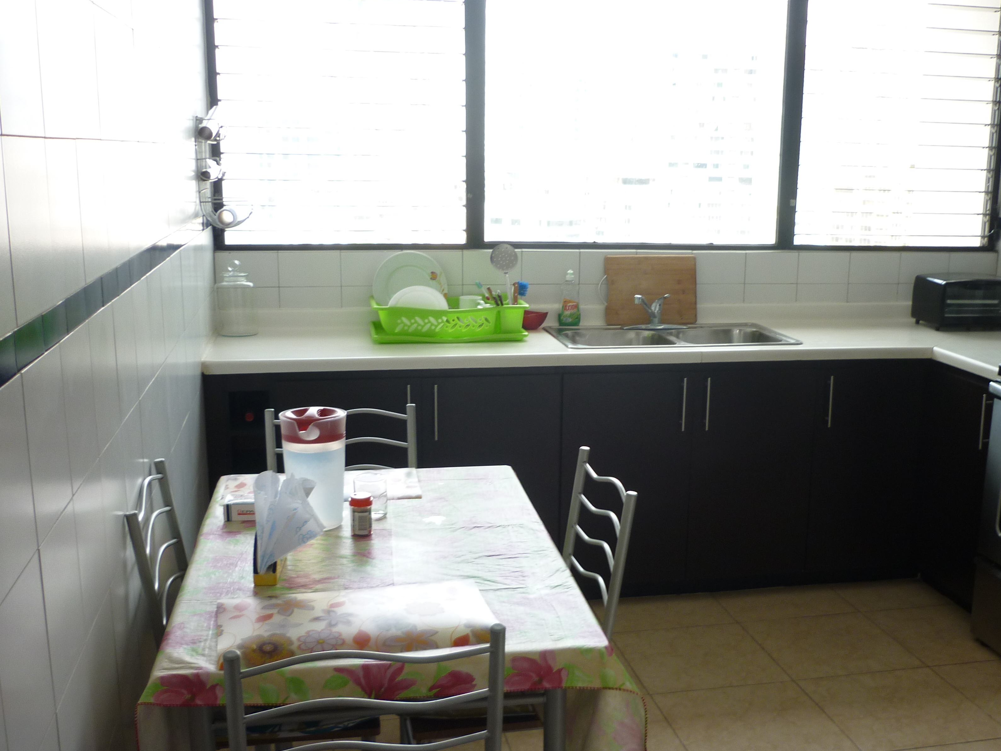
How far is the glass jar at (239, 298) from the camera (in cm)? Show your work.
Edges: (235, 259), (241, 336)
Real size ≈ 25.9 cm
Size in the image = √((241 − 235)² + (336 − 259)²) = 77 px
Focal length ≈ 1090 px
Distance from the camera = focal length × real size ÷ size in the image = 1090 × 25.9 ÷ 77 = 366.6 cm
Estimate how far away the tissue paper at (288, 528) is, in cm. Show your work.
Edges: (268, 470), (268, 571)
Real size ≈ 18.0 cm
Size in the image = 571 − 470 = 101 px
Distance from the camera = focal length × real size ÷ size in the image = 1090 × 18.0 ÷ 101 = 194.3 cm
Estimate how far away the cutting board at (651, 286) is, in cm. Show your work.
Edges: (608, 289), (696, 289)
Real size ≈ 33.1 cm
Size in the image = 696 − 608 = 88 px
Distance from the camera = focal length × real size ÷ size in the image = 1090 × 33.1 ÷ 88 = 410.0 cm
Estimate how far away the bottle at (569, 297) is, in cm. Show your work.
Edges: (569, 270), (569, 326)
Real size ≈ 20.9 cm
Size in the image = 326 − 270 = 56 px
Distance from the camera = focal length × real size ÷ size in the image = 1090 × 20.9 ÷ 56 = 406.8 cm
